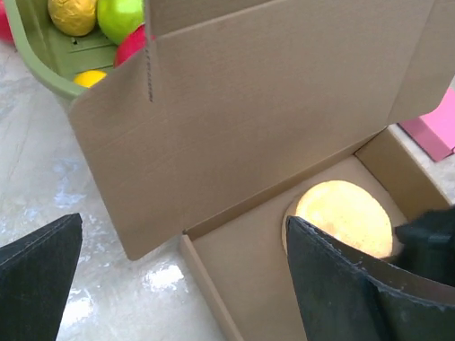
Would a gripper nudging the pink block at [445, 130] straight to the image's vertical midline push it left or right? left
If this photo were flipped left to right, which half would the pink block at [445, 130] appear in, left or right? left
